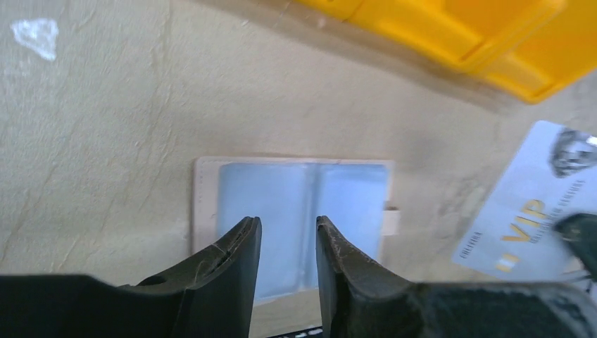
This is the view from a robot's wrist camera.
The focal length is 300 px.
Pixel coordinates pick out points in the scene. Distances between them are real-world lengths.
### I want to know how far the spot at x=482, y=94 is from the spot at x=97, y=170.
Roughly 330 mm

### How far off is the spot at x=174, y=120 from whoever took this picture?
Roughly 167 mm

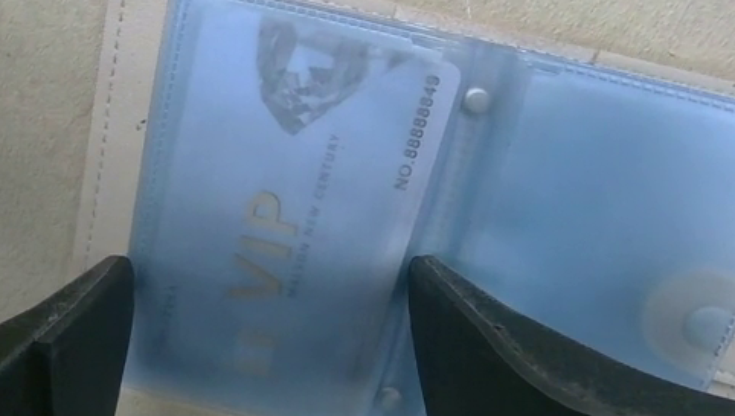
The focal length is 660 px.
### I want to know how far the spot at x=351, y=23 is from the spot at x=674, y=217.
Roughly 83 mm

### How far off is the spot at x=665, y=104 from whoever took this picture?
Roughly 151 mm

